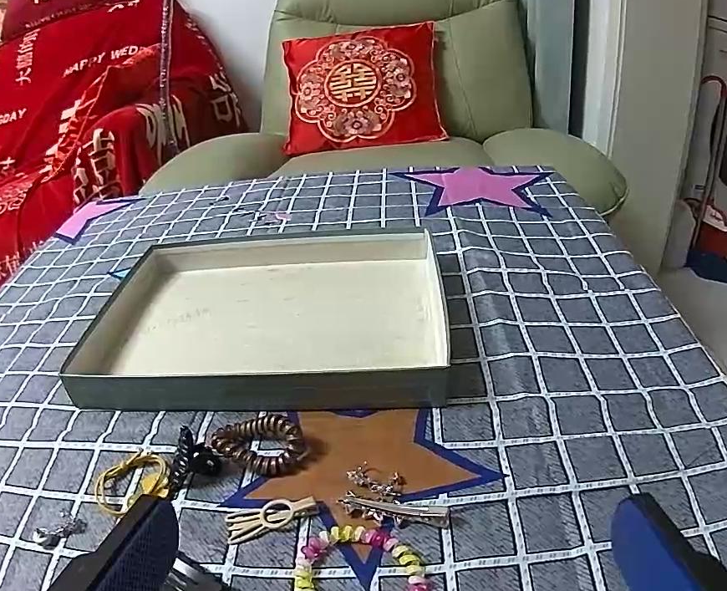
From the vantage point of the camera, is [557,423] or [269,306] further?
[269,306]

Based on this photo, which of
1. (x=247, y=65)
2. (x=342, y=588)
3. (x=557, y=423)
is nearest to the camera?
(x=342, y=588)

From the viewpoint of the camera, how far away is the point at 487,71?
4.318ft

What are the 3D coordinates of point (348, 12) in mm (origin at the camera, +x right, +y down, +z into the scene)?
(-53, -841, 1358)

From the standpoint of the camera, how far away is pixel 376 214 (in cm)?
61.4

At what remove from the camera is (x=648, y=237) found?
4.676 feet

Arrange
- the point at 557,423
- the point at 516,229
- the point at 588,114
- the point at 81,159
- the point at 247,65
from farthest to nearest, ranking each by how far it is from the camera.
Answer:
the point at 247,65, the point at 588,114, the point at 81,159, the point at 516,229, the point at 557,423

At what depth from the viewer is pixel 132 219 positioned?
0.69 m

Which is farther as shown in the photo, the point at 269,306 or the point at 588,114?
the point at 588,114

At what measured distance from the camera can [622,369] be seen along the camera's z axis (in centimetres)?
35.6

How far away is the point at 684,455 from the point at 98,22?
2.02m

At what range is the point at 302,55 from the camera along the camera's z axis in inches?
51.00

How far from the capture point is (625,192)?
34.33 inches

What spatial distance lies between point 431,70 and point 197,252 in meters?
0.99

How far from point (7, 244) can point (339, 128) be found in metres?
0.96

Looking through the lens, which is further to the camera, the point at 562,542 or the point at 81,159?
the point at 81,159

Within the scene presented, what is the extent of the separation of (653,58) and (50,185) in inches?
65.01

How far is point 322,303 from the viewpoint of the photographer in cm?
44.9

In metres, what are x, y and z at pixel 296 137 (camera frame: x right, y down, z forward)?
(-0.174, -0.407, 1.271)

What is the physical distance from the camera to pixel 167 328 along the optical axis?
433 mm

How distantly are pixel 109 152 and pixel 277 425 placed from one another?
1.04 m

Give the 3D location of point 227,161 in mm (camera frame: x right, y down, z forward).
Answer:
(-301, -300, 1091)

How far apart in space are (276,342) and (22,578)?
10.28 inches
